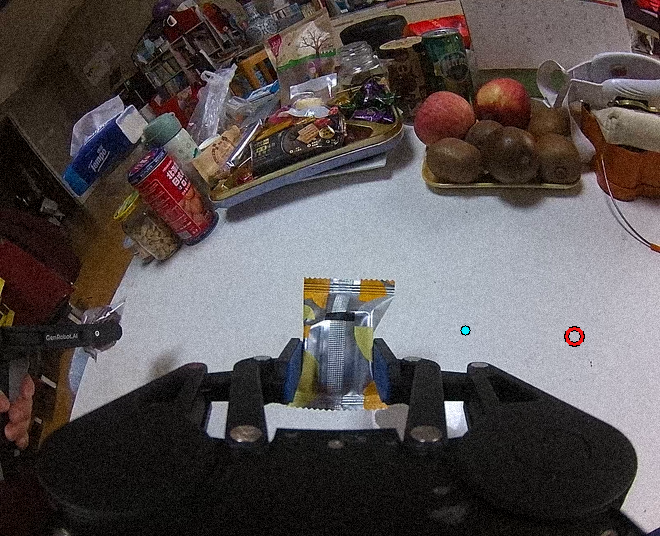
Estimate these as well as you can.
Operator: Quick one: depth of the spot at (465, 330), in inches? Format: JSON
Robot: {"estimate_in": 9.0}
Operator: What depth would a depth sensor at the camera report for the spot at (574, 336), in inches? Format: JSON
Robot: {"estimate_in": 7.3}
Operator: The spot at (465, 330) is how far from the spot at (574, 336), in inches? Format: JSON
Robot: {"estimate_in": 3.7}
